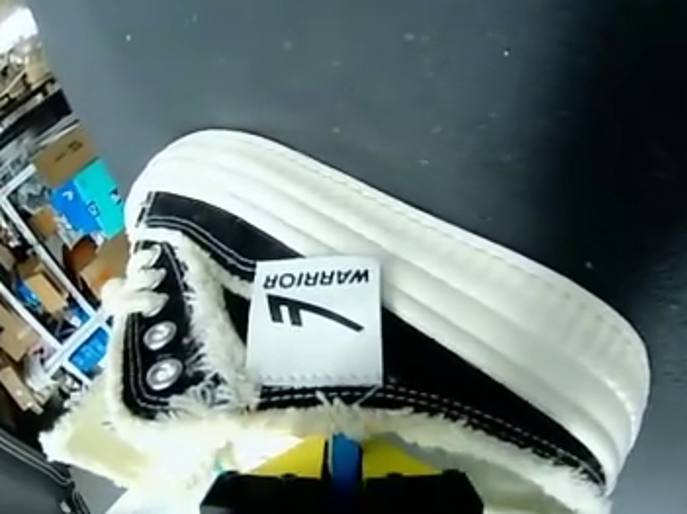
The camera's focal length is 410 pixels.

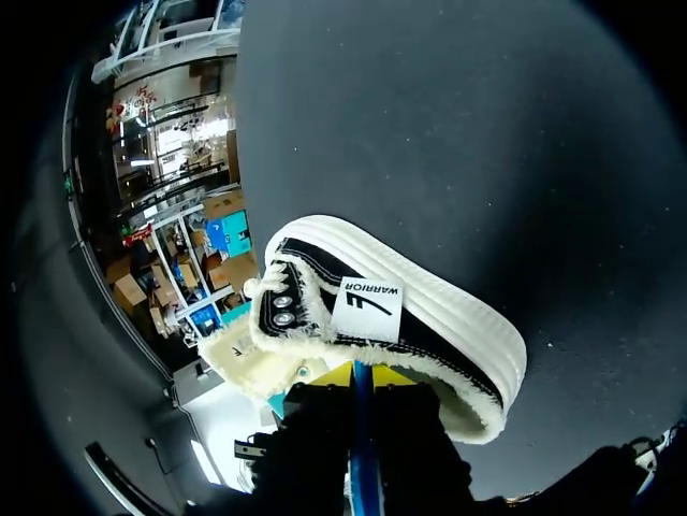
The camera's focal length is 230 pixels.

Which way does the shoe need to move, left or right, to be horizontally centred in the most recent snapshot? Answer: Left
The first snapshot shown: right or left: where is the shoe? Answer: Right
